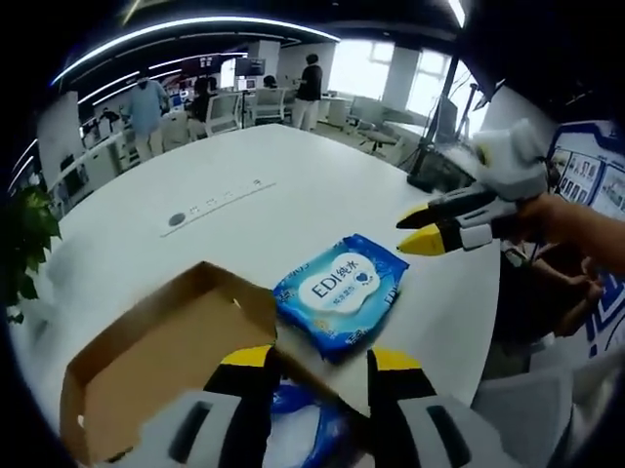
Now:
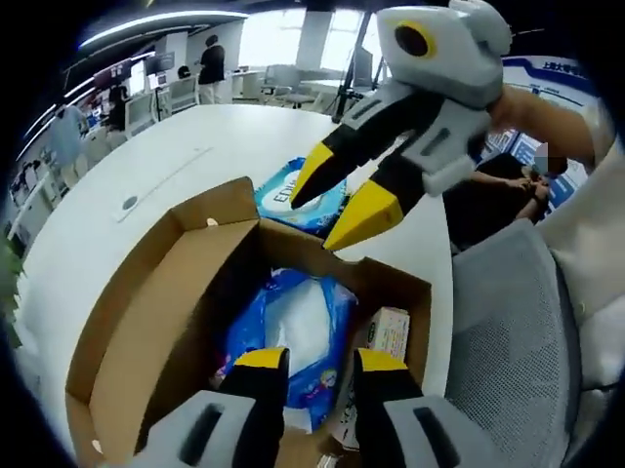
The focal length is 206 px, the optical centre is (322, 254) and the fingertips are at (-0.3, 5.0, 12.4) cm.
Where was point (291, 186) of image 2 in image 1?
[336, 276]
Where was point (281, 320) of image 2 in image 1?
[275, 424]
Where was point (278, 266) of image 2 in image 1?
[288, 378]
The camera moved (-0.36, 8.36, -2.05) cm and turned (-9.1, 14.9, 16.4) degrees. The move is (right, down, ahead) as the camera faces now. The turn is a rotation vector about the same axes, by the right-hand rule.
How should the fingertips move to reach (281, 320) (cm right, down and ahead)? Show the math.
In image 1: (275, 424)
Lens distortion: too large to triangulate
Depth ≈ 15.6 cm
Right of the camera ≈ -3.2 cm
Down from the camera ≈ 5.2 cm
Offset = (right, down, depth) - fingertips = (-3.2, 5.2, 15.6) - (-0.3, 5.0, 12.4) = (-2.9, 0.2, 3.2) cm
Would closing now pinch that exact spot? no
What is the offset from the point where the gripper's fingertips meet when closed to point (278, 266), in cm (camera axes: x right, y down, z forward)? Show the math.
In image 1: (288, 378)
Lens distortion: too large to triangulate
Depth ≈ 18.6 cm
Right of the camera = (x - centre x) × depth / focal length = (278 - 322) × 18.6 / 206 = -4.0 cm
Down from the camera = (y - centre y) × depth / focal length = (266 - 254) × 18.6 / 206 = 1.1 cm
Offset = (right, down, depth) - fingertips = (-4.0, 1.1, 18.6) - (-0.3, 5.0, 12.4) = (-3.7, -3.9, 6.2) cm
Would closing now pinch that exact spot? no
